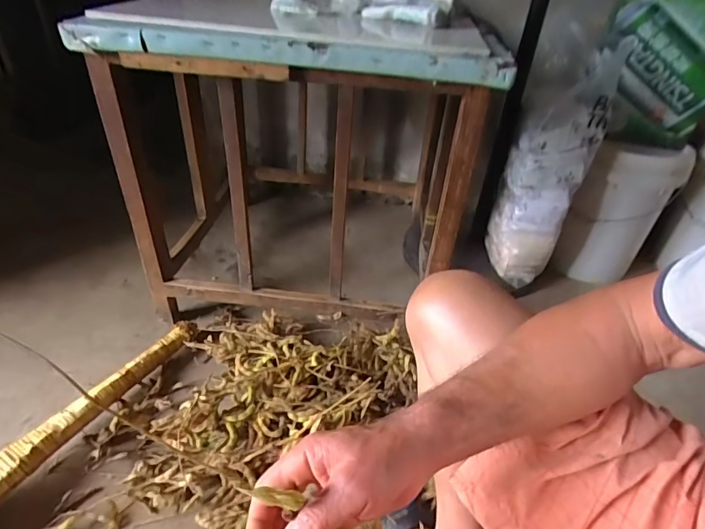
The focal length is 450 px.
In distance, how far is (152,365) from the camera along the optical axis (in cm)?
88.8

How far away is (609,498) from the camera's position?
38.0 centimetres

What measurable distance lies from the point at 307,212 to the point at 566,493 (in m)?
1.270

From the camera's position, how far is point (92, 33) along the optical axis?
0.667m

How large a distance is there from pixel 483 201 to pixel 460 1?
0.531 metres

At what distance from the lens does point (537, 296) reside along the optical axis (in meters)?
1.240

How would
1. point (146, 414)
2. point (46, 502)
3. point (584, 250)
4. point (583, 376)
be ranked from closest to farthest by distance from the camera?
point (583, 376) → point (46, 502) → point (146, 414) → point (584, 250)

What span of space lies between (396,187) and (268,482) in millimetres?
1266

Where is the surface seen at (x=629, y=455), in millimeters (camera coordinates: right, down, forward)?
(240, 165, 386)

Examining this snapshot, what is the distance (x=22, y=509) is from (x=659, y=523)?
0.841 m

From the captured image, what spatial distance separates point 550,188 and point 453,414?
902 millimetres

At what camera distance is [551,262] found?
1.250 meters

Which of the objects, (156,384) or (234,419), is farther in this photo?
(156,384)

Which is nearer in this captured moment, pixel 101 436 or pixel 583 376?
pixel 583 376

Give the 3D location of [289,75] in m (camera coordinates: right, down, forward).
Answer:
(-0.095, -0.284, 0.670)

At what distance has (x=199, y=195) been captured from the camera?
3.957 ft

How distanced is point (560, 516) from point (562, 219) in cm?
87.4

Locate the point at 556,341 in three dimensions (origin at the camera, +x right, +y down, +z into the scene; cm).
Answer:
(17.1, 6.5, 37.2)

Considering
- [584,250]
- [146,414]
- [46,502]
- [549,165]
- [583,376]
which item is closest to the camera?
[583,376]

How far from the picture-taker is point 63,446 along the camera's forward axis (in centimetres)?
75.4

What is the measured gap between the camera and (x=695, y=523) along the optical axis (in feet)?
1.165

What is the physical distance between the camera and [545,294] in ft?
4.103

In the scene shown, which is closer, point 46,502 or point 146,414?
point 46,502
